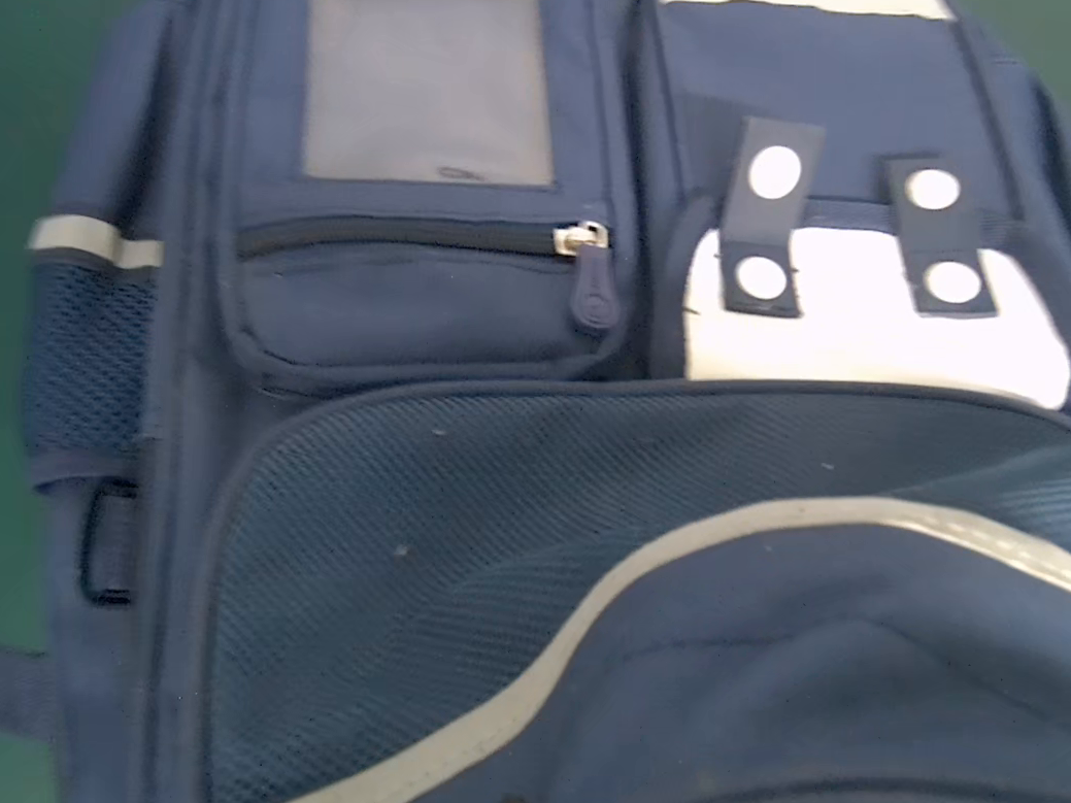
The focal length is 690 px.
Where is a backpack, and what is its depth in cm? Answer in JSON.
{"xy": [464, 422], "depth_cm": 17.1}
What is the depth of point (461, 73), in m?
0.23
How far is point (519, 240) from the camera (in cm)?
20.8
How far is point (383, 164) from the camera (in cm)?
21.3
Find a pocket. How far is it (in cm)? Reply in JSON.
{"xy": [430, 185], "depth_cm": 21.2}
